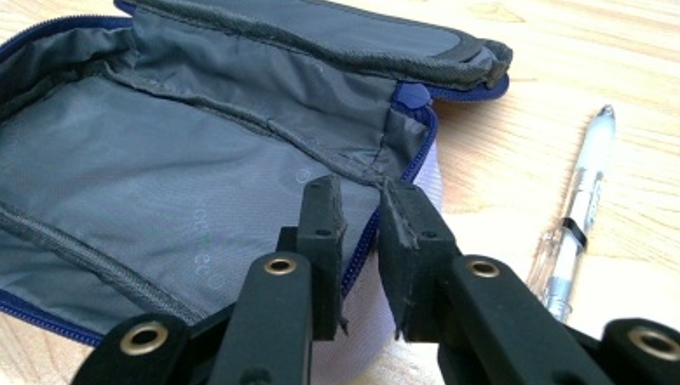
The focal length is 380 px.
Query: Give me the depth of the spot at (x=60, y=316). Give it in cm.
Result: From the lens, the spot at (x=60, y=316) is about 11.6 cm away.
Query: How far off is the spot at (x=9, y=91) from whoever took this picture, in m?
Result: The z-distance from the camera to the spot at (x=9, y=91) is 0.185 m.
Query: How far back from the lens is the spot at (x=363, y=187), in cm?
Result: Relative to the camera, the spot at (x=363, y=187) sits at a depth of 16.1 cm.
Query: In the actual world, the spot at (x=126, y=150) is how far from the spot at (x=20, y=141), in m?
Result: The estimated distance from the spot at (x=20, y=141) to the spot at (x=126, y=150) is 0.056 m.
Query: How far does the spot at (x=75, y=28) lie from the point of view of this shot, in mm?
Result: Seen from the camera, the spot at (x=75, y=28) lies at a depth of 192 mm.
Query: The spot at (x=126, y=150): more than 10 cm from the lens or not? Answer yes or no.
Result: Yes
